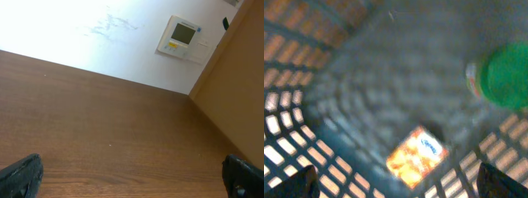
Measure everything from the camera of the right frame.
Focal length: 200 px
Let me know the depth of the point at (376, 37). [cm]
28.4 centimetres.
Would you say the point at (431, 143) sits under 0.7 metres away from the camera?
Yes.
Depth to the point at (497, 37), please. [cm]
27.3 centimetres.
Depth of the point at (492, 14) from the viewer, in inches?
10.6 inches.
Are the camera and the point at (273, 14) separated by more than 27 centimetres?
No.
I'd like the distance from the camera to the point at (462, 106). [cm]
28.9 centimetres.
